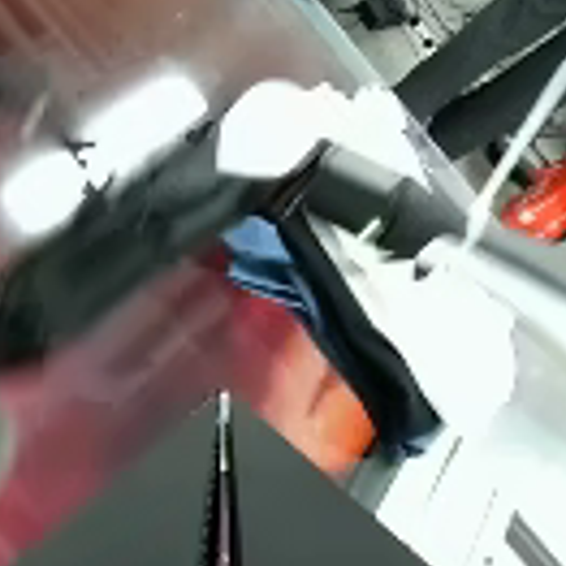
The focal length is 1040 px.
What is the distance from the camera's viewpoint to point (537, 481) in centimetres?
105.8

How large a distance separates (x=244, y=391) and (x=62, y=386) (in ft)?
0.56

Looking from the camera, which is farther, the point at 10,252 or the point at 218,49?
the point at 218,49

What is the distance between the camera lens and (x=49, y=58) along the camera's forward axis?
2.739ft

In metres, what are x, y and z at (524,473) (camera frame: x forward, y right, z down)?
(1.047, 0.239, 0.189)

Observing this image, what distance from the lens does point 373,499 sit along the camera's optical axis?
2.853 feet

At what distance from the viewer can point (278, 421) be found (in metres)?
0.83

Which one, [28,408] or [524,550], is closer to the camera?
[28,408]

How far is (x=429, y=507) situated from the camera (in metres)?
0.92

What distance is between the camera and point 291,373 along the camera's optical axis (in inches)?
34.23

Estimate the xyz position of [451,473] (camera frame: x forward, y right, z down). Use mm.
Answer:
(962, 154, 174)

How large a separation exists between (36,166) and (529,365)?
2.036 feet

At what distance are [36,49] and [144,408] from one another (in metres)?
0.31

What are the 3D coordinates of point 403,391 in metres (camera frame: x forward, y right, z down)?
(0.918, 0.105, 0.095)

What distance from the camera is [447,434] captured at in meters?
0.99

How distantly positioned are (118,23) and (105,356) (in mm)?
341

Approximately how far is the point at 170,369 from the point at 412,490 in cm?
26.5

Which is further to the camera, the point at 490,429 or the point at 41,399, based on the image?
the point at 490,429

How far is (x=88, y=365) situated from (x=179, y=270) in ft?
0.46

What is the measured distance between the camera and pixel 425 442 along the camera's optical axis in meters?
0.93

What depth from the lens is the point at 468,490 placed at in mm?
968
